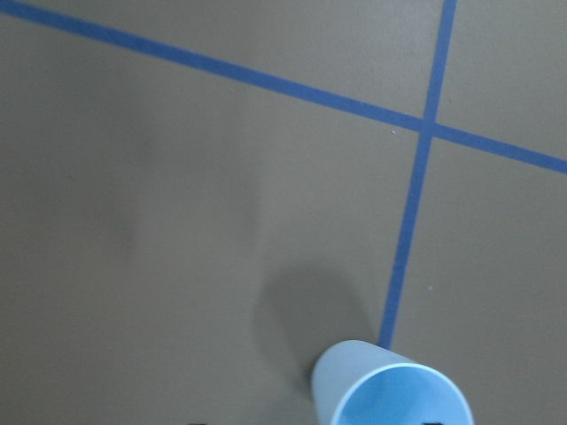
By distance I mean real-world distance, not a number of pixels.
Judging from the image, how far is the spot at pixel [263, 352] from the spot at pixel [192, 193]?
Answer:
Roughly 11.8 cm
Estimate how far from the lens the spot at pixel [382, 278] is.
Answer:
Roughly 29.4 cm
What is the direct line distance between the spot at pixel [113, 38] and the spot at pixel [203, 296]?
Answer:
Roughly 17.9 cm
